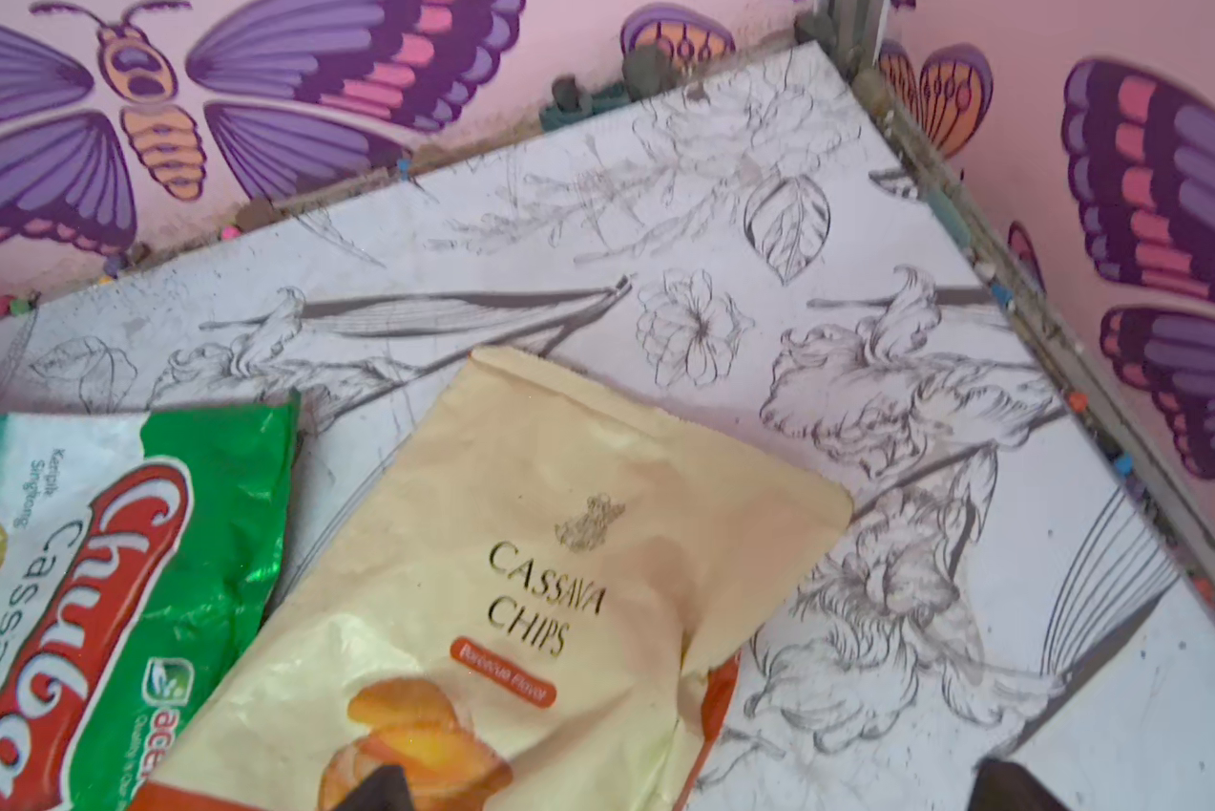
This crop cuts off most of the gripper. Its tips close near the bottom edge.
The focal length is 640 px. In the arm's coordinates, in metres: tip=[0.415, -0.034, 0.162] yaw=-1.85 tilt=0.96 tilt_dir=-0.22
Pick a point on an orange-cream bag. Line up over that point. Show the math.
Orange-cream bag: at (512, 625)
Where the gripper would land: (734, 808)
Error right in the picture ≈ -0.082 m
Error up in the picture ≈ 0.055 m
Picture right, in the arm's axes = (cos(yaw), sin(yaw)) = (cos(-1.85), sin(-1.85)) = (-0.276, -0.961)
Picture up, in the arm's axes = (-sin(yaw), cos(yaw)) = (0.961, -0.276)
Move = error right · picture right + error up · picture up = -0.082 · (-0.276, -0.961) + 0.055 · (0.961, -0.276) = (0.075, 0.064) m
New position = tip + move = (0.415, -0.034) + (0.075, 0.064) = (0.490, 0.030) m
Distance to move = √(0.075² + 0.064²) = 0.099 m
Lined up before the move (within 0.02 m)? 0.099 ≥ 0.02, so no
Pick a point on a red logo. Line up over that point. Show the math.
Red logo: at (15, 784)
Where the gripper would land: (734, 808)
Error right in the picture ≈ -0.260 m
Error up in the picture ≈ 0.003 m
Picture right, in the arm's axes = (cos(yaw), sin(yaw)) = (cos(-1.85), sin(-1.85)) = (-0.276, -0.961)
Picture up, in the arm's axes = (-sin(yaw), cos(yaw)) = (0.961, -0.276)
Move = error right · picture right + error up · picture up = -0.260 · (-0.276, -0.961) + 0.003 · (0.961, -0.276) = (0.075, 0.249) m
New position = tip + move = (0.415, -0.034) + (0.075, 0.249) = (0.490, 0.215) m
Distance to move = √(0.075² + 0.249²) = 0.260 m
Lined up before the move (within 0.02 m)? 0.260 ≥ 0.02, so no
